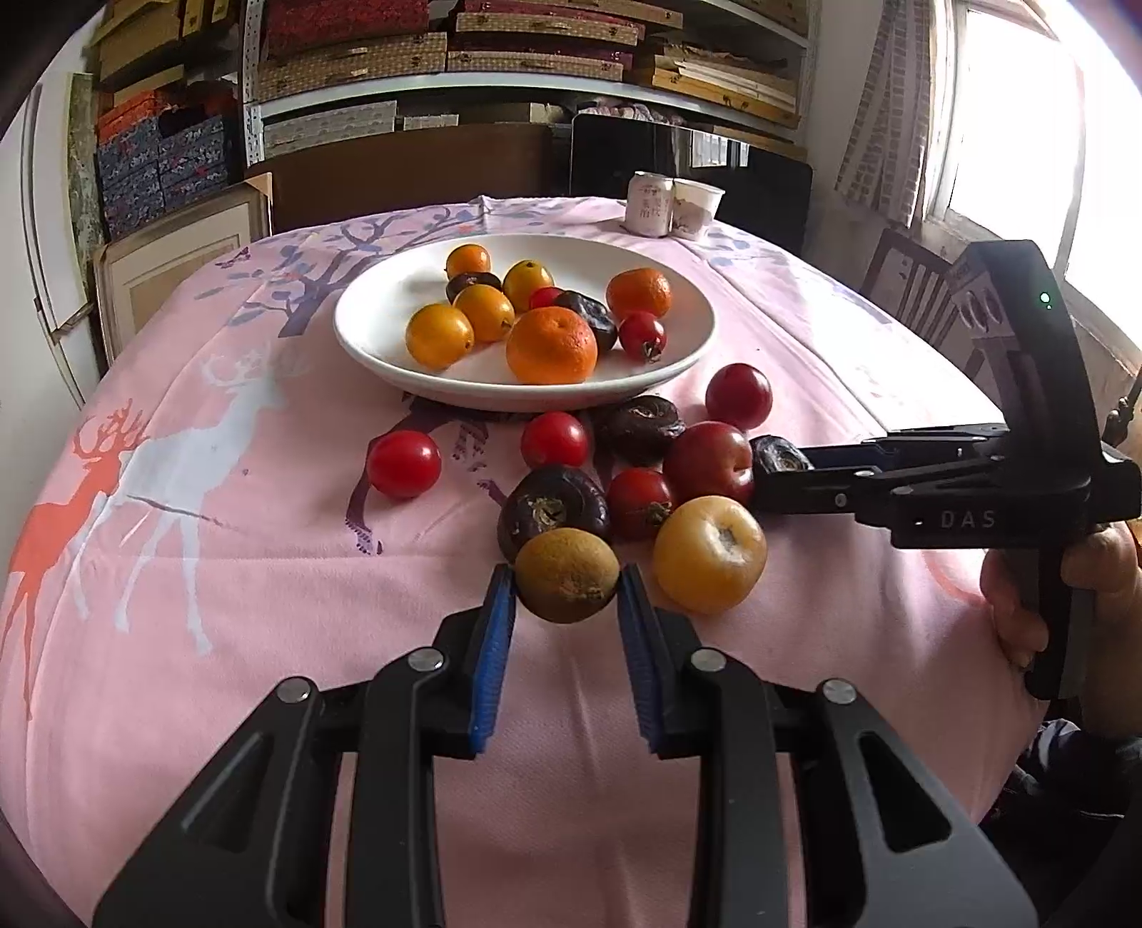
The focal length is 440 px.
Query: What's the actual width across the small brown-yellow fruit at column 568, row 575?
A) 15 millimetres B) 51 millimetres C) 8 millimetres D) 28 millimetres
Result: D) 28 millimetres
Query: Which object lies further away from the lens, the small brown-yellow fruit at column 568, row 575 or the white oval plate?
A) the white oval plate B) the small brown-yellow fruit
Result: A) the white oval plate
Query: Which lies at a shorter distance from the camera: the can or the chair?
A) the chair B) the can
Result: B) the can
Query: Depth-wise, which is further back, the yellow round fruit at column 711, row 554 or the paper cup?
A) the yellow round fruit B) the paper cup
Result: B) the paper cup
